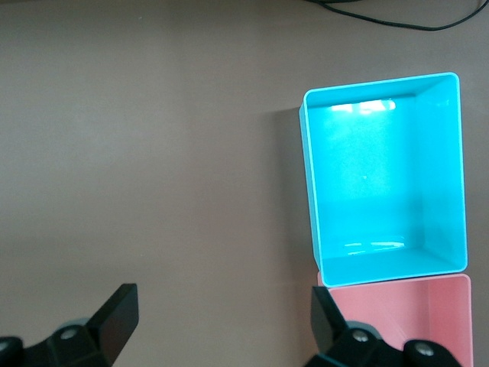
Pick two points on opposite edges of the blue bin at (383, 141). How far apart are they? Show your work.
Physical span ≈ 32.2 cm
Edges: (377, 82), (397, 278)
Span in the image = √((397 - 377)² + (278 - 82)²) = 197 px
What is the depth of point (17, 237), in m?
0.58
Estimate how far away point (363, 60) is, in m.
0.55
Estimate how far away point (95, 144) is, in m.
0.56
